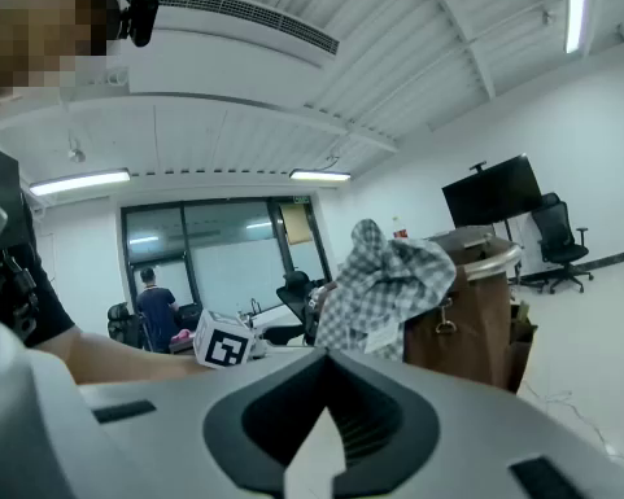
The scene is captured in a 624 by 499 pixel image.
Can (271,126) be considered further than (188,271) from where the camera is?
No

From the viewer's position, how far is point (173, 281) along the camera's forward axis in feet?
8.830

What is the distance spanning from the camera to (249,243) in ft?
11.354

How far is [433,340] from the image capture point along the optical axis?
0.874ft

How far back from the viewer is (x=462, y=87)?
1.812 m

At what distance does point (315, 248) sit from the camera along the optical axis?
410.9cm

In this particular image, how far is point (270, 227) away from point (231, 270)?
3.580 feet

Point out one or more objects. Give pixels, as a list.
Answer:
- cloth [383, 281]

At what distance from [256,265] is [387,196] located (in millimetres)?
2791

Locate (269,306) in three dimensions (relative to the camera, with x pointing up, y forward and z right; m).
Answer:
(-1.005, 3.376, -0.763)

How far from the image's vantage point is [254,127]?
2.188m

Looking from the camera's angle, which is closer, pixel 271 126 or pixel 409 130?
pixel 271 126

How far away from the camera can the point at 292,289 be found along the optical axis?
6.625 ft

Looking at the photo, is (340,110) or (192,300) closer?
(340,110)

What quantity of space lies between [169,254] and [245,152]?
6.367ft

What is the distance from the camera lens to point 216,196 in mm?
3242

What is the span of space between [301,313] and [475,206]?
2.575 m

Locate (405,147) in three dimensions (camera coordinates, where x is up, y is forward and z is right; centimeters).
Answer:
(189.8, 311.1, 169.0)
